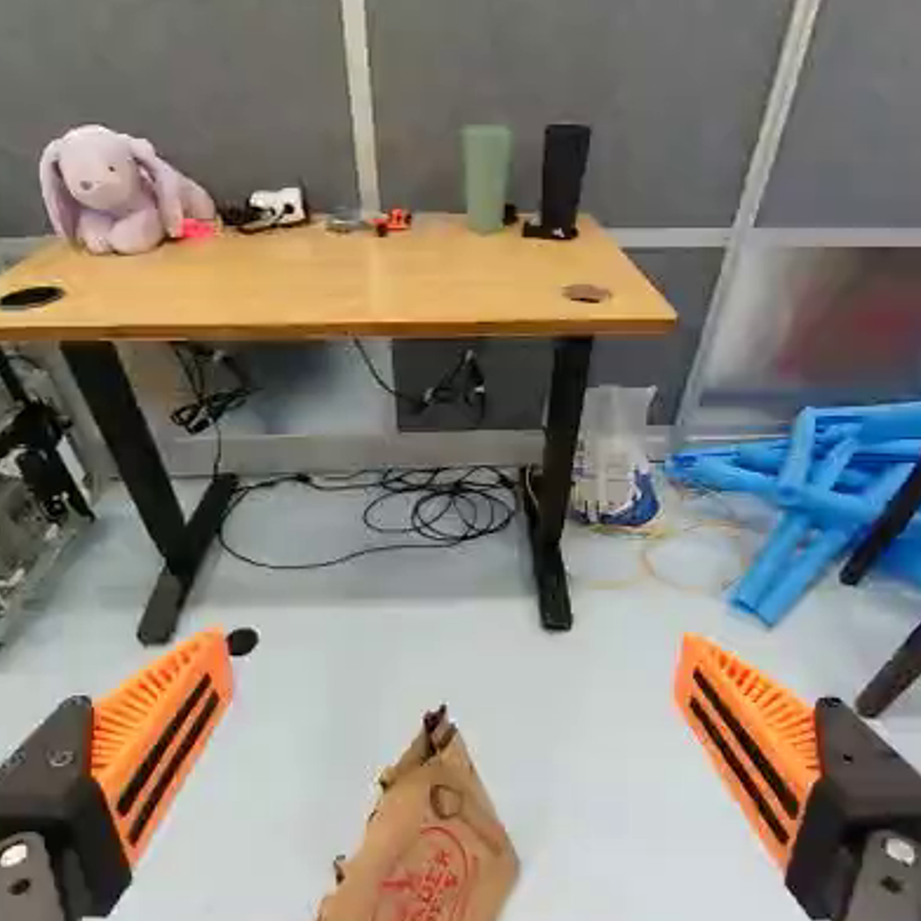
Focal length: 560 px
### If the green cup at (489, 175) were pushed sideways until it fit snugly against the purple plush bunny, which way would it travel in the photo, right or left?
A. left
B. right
A.

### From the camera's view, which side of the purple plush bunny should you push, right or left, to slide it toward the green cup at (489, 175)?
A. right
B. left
B.

